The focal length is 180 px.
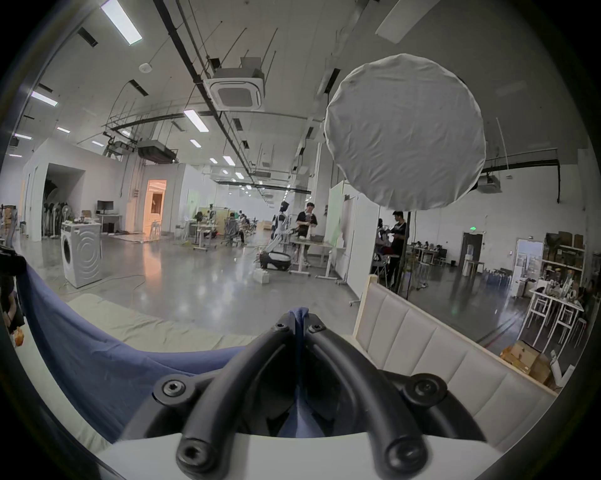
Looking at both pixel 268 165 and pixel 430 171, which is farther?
pixel 268 165

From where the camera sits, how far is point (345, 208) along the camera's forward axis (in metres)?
4.006

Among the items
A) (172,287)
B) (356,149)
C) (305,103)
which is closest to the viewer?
(356,149)

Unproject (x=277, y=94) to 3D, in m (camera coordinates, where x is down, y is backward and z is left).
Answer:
(-4.386, -4.141, 0.700)

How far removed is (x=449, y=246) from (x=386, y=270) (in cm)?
579.1

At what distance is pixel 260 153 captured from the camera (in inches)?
280.23

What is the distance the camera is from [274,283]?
10.220 feet

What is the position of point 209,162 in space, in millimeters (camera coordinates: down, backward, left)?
(-3517, -6881, 4128)

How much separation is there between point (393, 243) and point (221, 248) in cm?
490.2

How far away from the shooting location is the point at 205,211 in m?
6.299

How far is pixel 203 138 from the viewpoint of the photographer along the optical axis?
5805mm

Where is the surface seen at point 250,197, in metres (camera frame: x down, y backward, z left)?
(-1.786, -7.069, 2.074)

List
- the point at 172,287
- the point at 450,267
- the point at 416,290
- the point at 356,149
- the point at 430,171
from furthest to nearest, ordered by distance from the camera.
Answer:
1. the point at 450,267
2. the point at 416,290
3. the point at 172,287
4. the point at 356,149
5. the point at 430,171

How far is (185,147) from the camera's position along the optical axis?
19.229 feet

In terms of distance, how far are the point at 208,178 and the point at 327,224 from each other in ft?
18.826

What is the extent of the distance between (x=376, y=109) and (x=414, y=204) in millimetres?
534

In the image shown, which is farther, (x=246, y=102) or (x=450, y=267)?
(x=450, y=267)

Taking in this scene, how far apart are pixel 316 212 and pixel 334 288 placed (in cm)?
303.5

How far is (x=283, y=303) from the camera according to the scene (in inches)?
92.94

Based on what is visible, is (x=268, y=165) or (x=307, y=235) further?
(x=268, y=165)

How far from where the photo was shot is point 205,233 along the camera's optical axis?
6.079m

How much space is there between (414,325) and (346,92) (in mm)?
1049

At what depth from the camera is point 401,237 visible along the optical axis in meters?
3.474
